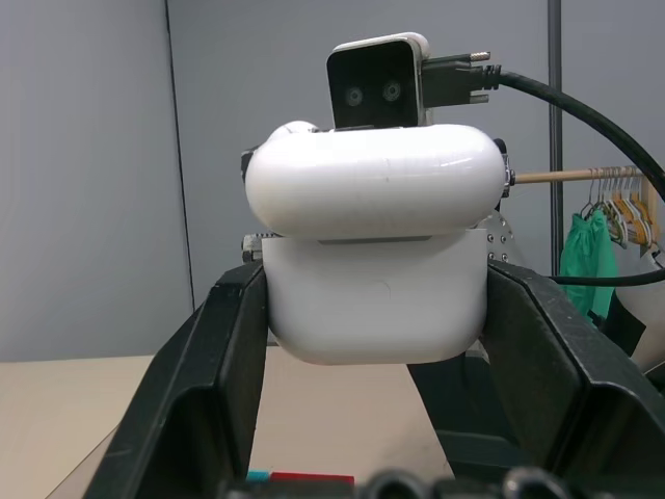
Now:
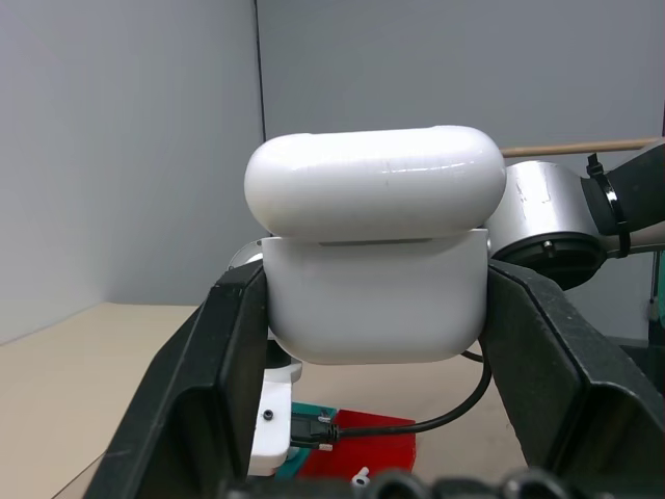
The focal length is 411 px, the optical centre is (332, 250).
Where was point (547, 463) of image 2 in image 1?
on the gripper
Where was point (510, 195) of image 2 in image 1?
hidden
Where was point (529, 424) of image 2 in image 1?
on the gripper
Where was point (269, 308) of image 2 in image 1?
on the gripper
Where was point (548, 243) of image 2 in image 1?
hidden
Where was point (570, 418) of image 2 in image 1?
on the gripper
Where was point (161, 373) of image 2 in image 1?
on the gripper
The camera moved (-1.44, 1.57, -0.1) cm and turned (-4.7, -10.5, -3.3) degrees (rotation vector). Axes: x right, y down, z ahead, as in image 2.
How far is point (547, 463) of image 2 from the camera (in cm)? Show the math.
In image 1: it moves with the camera, so can't triangulate
Depth by eye: about 6.5 cm
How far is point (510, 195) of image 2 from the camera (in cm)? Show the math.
In image 1: hidden, so can't triangulate
Depth by eye: about 25.2 cm
